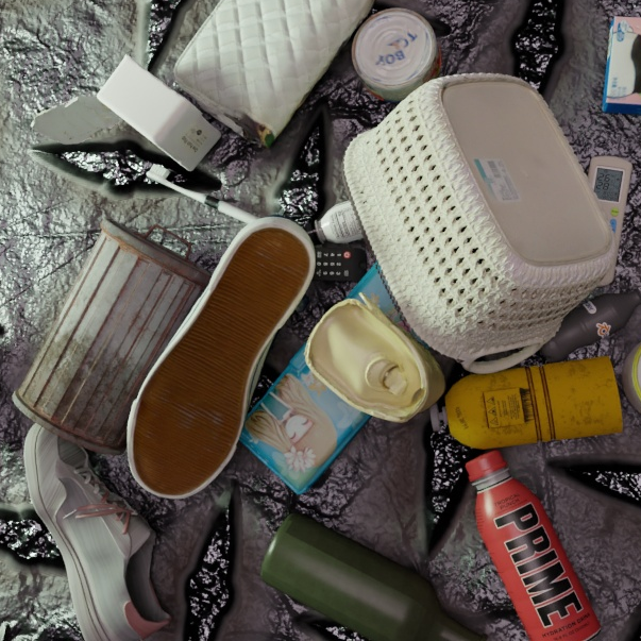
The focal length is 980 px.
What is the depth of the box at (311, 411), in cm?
94.3
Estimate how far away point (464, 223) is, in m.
0.778
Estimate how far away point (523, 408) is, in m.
0.851
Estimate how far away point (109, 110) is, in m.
0.946
